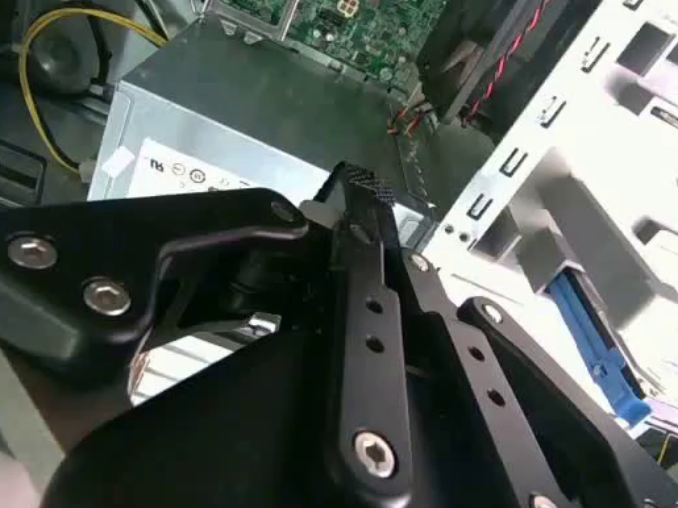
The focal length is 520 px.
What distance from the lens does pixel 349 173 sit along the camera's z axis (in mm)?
158

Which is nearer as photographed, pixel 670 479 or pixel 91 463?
pixel 91 463

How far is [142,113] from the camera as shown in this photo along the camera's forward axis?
20.1 centimetres

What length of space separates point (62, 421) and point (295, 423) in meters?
0.03

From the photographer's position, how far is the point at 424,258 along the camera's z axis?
0.428 feet

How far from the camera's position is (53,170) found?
274 mm

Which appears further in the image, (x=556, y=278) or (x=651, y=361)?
(x=556, y=278)

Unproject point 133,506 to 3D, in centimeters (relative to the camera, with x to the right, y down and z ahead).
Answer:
(-2.1, 2.6, 5.4)

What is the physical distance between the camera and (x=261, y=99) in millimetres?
243

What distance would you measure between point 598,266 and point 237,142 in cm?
22.8

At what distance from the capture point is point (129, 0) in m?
0.31

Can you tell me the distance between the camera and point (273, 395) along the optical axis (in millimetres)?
77

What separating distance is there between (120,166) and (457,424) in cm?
18.2

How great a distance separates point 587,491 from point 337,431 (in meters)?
0.05

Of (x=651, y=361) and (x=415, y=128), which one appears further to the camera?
(x=651, y=361)

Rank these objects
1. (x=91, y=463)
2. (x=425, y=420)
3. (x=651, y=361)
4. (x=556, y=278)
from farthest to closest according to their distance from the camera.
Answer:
1. (x=556, y=278)
2. (x=651, y=361)
3. (x=425, y=420)
4. (x=91, y=463)

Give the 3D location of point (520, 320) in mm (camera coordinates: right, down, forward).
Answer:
(161, 58, 471)

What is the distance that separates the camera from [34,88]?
1.102ft

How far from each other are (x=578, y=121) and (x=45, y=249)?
0.36m

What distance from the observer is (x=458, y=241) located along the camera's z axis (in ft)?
0.71

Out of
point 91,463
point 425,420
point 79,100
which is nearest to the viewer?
point 91,463

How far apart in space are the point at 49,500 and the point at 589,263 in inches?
12.84

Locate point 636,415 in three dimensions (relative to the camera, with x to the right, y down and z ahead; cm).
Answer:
(16.2, 8.8, 29.2)
